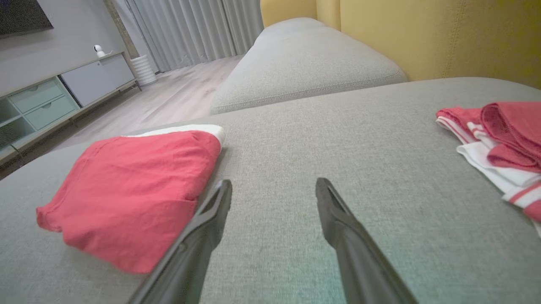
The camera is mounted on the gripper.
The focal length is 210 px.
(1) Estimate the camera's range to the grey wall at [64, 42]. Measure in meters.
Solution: Around 2.02 m
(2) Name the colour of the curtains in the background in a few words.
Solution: Grey
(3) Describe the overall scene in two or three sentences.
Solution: A gripper with two dark fingers is held over a grey fabric sofa with a yellow backrest. Folded red and white cloth items lie on the seat to the left and right. In the background there is a low cabinet, a light wood-look floor and grey curtains.
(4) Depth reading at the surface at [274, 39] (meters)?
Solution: Around 1.15 m
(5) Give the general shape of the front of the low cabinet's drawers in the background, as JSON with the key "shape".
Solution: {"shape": "rectangular"}
